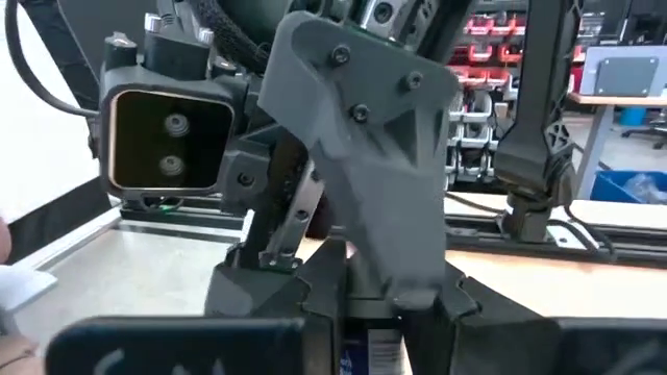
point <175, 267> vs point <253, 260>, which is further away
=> point <175, 267>
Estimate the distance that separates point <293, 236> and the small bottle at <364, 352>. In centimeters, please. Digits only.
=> 7.3
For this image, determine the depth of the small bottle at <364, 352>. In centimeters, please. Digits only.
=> 8.4
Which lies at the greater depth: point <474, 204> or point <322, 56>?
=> point <474, 204>
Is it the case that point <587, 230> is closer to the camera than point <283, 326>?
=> no
